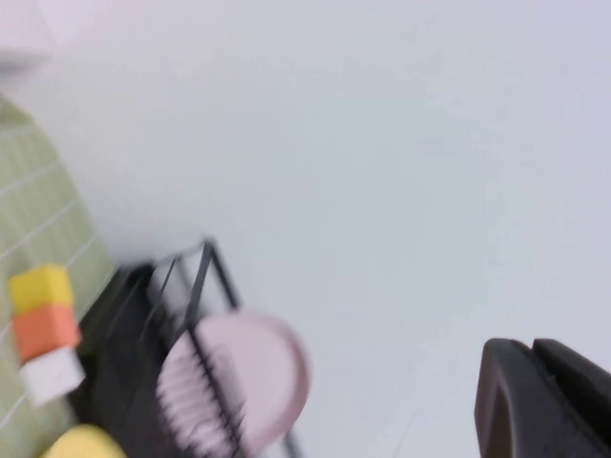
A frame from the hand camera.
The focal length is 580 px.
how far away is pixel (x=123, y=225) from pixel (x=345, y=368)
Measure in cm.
35.4
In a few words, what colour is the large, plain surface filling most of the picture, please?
White or very pale grey
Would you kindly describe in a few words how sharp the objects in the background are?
Blurry and out of focus
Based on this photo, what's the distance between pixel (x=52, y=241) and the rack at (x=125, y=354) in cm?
14.2
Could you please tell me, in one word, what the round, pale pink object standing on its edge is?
Plate
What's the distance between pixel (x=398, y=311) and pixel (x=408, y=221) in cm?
12.4
